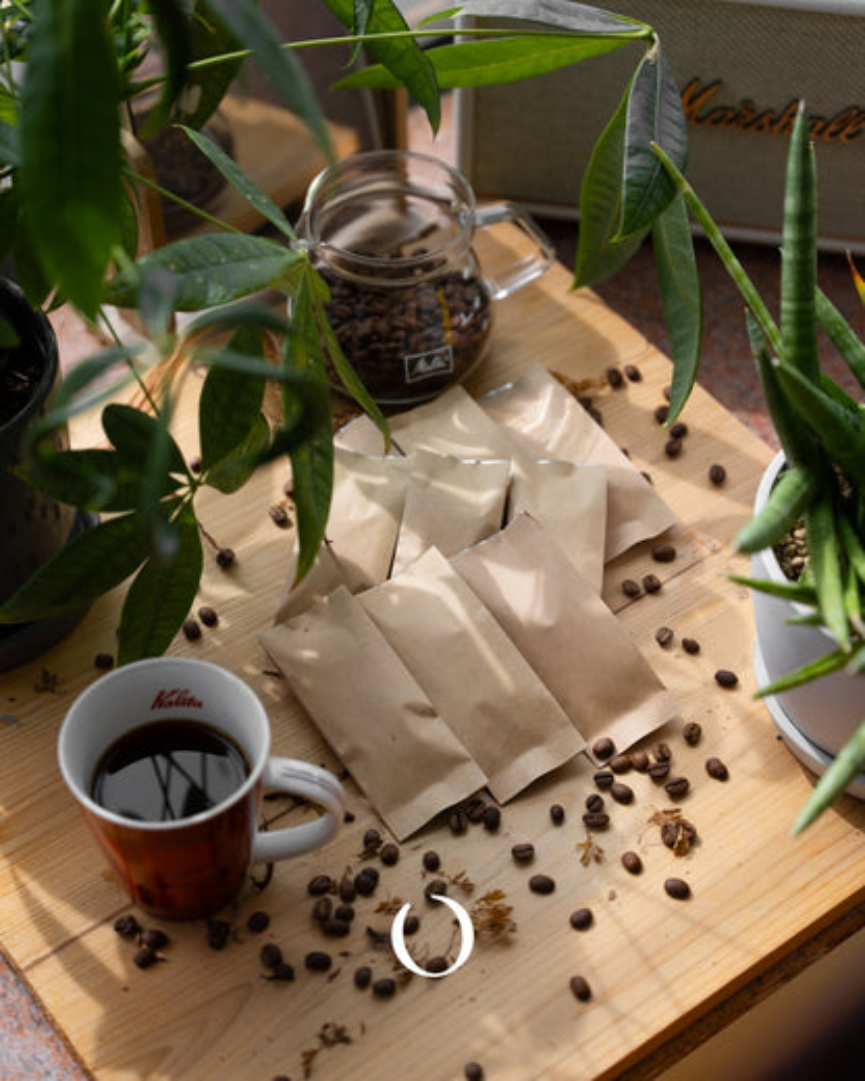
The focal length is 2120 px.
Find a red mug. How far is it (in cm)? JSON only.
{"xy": [198, 828], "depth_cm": 84.4}
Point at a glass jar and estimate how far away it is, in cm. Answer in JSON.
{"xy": [408, 269], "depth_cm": 104.1}
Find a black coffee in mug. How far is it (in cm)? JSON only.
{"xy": [169, 772], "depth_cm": 88.7}
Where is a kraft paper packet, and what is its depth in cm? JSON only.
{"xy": [473, 674], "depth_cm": 96.8}
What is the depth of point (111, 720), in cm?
88.4
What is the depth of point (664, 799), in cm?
95.9
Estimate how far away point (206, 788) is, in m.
0.882
